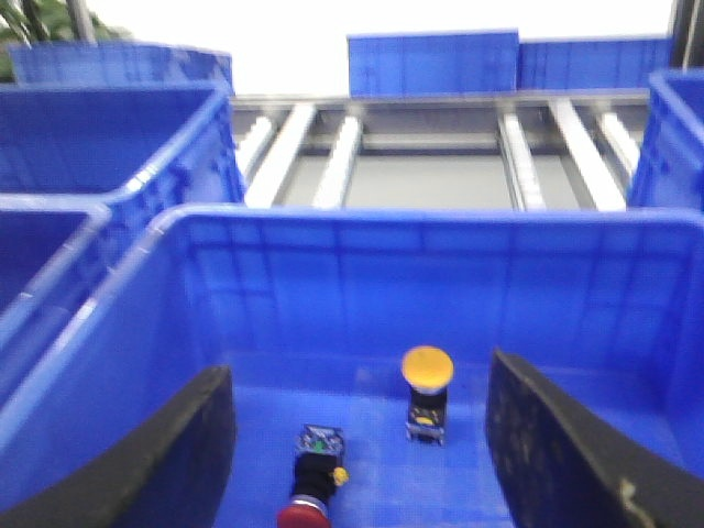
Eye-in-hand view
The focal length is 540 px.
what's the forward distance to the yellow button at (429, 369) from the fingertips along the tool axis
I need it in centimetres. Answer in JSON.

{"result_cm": 25.4}

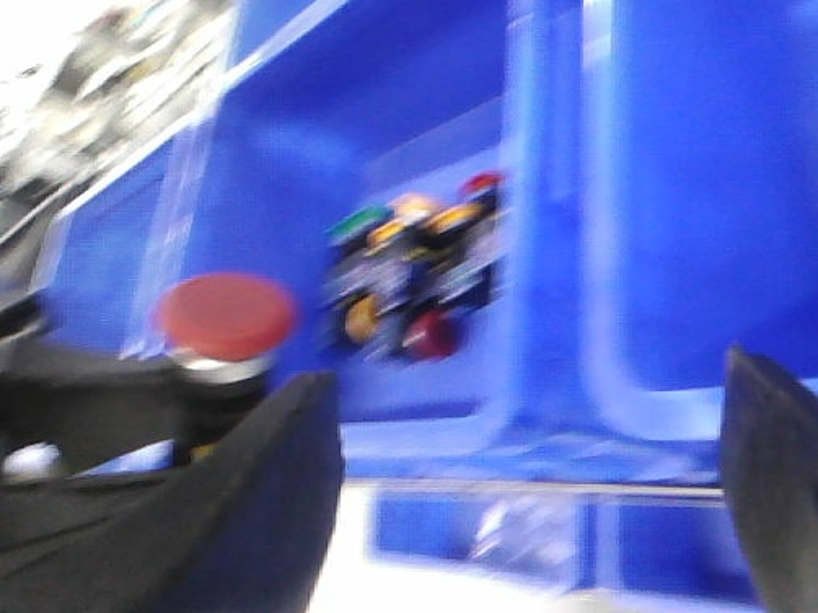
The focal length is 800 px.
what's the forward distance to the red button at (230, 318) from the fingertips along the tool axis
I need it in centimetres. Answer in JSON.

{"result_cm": 10.6}

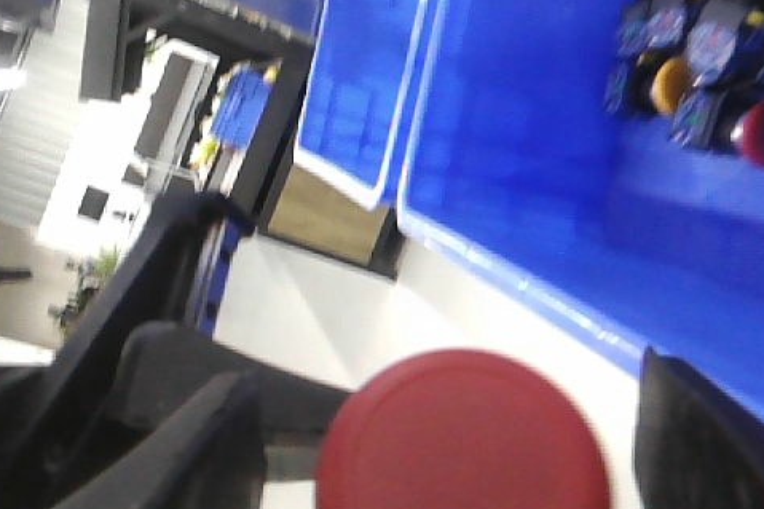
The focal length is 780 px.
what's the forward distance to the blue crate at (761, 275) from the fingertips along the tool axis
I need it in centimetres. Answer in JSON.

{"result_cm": 30.5}

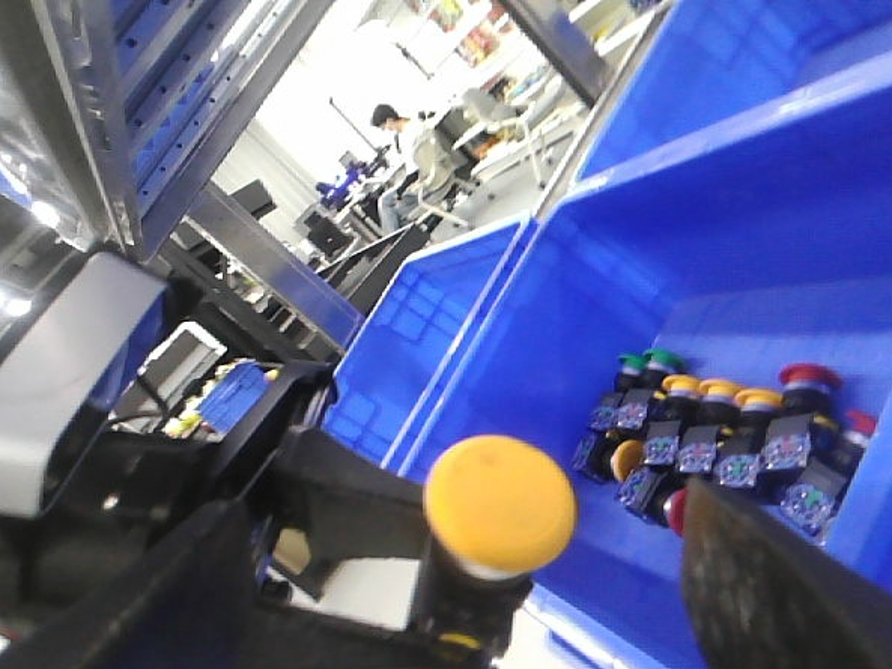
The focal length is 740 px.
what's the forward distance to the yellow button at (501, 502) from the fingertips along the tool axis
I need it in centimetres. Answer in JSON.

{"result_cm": 5.9}

